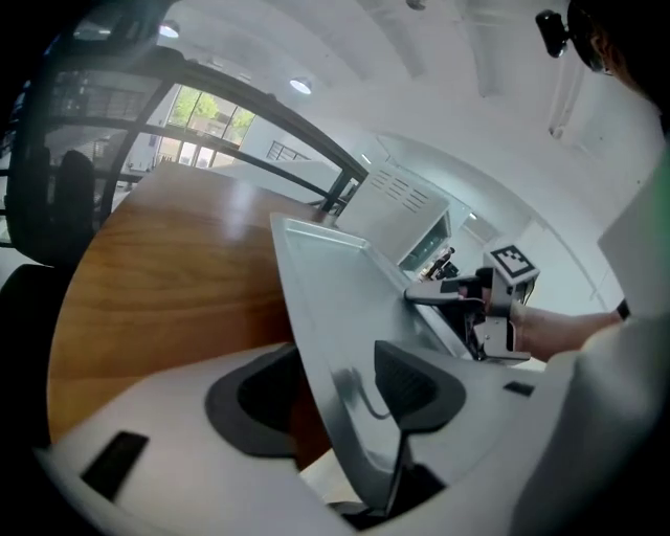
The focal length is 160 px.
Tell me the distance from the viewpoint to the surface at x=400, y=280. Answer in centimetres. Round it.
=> 26 centimetres
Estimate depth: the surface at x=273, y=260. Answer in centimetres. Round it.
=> 24 centimetres
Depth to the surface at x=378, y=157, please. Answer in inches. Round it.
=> 145 inches
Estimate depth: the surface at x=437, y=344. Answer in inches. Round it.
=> 7 inches
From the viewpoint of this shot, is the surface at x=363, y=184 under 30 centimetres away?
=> nope
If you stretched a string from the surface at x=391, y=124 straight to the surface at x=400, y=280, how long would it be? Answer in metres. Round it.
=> 3.30 metres
